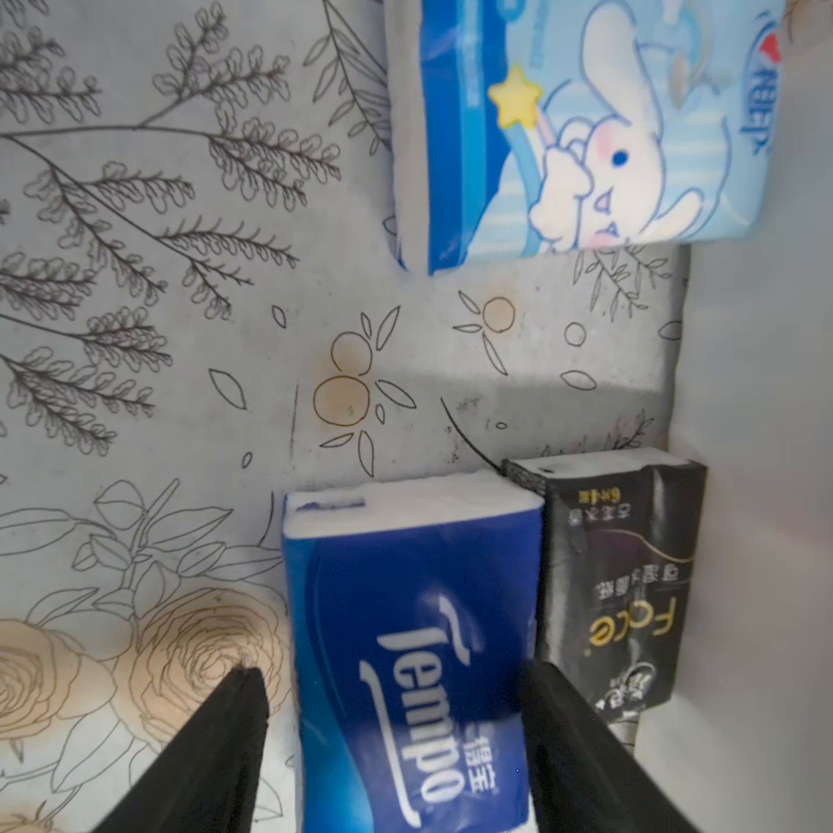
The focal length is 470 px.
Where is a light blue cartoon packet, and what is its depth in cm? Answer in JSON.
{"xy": [586, 119], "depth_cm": 7.9}
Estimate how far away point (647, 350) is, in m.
0.127
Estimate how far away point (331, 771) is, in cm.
8.9
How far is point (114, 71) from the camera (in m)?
0.083
